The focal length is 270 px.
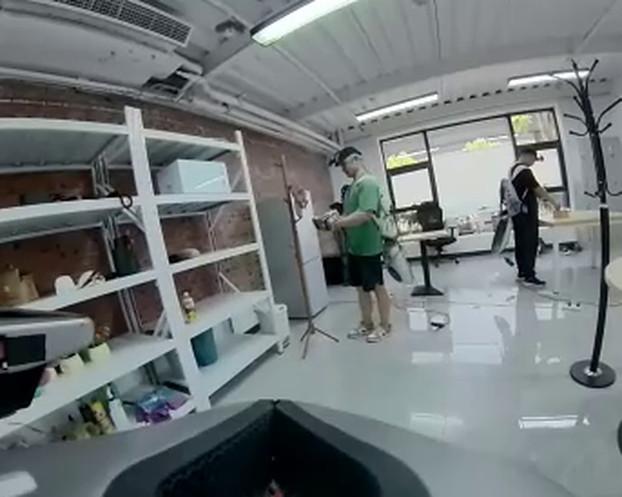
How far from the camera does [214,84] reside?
2780mm

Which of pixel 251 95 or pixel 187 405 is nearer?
pixel 187 405

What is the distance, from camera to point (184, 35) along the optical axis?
1580mm

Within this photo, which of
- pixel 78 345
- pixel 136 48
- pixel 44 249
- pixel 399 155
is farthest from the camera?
pixel 399 155

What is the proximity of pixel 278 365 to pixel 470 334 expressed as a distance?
5.290 ft

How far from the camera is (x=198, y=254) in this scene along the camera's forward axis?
5.510 ft

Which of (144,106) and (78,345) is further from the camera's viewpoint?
(144,106)

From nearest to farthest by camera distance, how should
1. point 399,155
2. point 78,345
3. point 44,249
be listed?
1. point 78,345
2. point 44,249
3. point 399,155

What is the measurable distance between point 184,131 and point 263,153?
1.386 meters

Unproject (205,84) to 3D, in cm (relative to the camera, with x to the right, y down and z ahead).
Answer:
(-89.4, -148.5, 217.4)

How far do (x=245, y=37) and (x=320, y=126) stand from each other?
3.088 m

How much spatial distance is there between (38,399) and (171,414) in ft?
2.342

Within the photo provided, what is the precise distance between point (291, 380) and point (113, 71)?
265.0 centimetres

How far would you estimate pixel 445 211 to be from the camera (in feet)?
16.718

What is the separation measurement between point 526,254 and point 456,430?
2.692m

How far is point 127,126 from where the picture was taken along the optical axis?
4.207ft

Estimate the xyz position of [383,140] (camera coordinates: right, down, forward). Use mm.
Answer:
(1460, -2161, 5352)

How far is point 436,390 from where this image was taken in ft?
4.730

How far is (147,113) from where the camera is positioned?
211.8 centimetres

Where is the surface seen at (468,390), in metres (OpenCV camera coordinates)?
(0.940, 0.799, 1.373)

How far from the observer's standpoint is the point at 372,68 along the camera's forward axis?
3150 millimetres

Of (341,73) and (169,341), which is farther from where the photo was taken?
(341,73)

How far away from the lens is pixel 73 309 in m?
1.369
